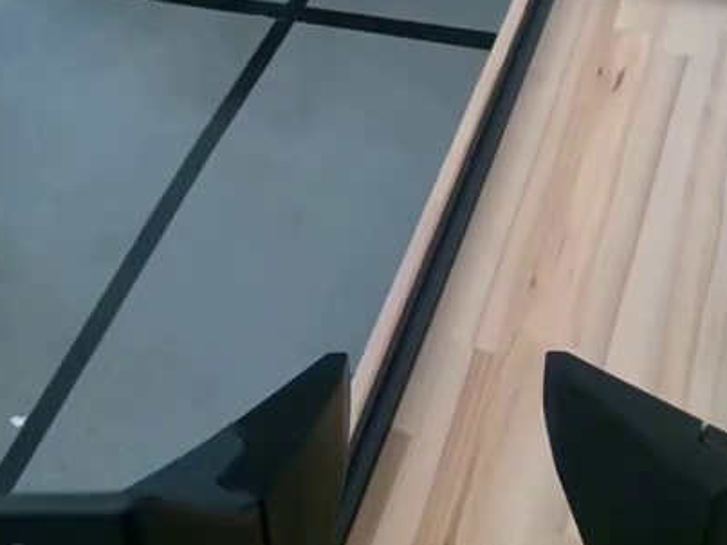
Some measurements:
Camera distance of point (455, 4)? Round it.
Answer:
approx. 1.8 metres
Checking: how far is point (266, 71) from my camera right now? Round it.
Answer:
approx. 1.9 metres
What's the camera depth reading for point (493, 190)? Round it.
Answer:
approx. 0.5 metres
Could you work out the distance between point (455, 4) and point (266, 71)? Round it.
Answer:
approx. 0.6 metres
Would you say point (105, 156) sits under 0.96 metres away from the camera? Yes or no?
Answer:
no
How far does the camera sit from point (664, 166)? Round it.
Answer:
approx. 0.5 metres
Which is farther out, point (320, 184) or point (661, 509)?
Answer:
point (320, 184)
